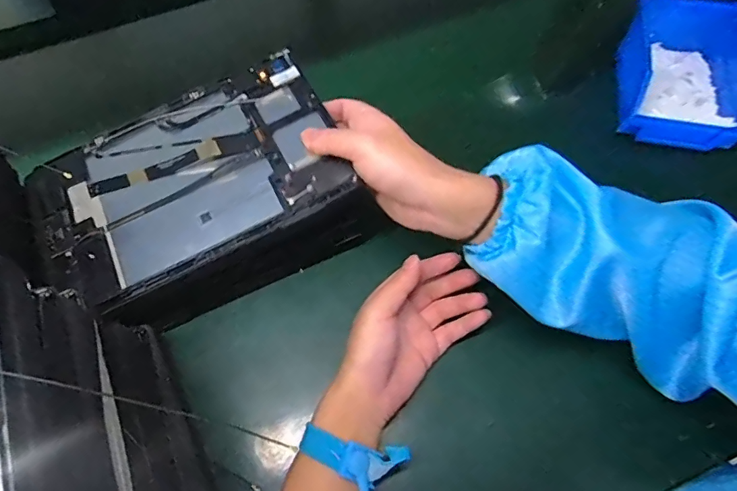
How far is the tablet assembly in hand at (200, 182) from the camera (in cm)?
35.9
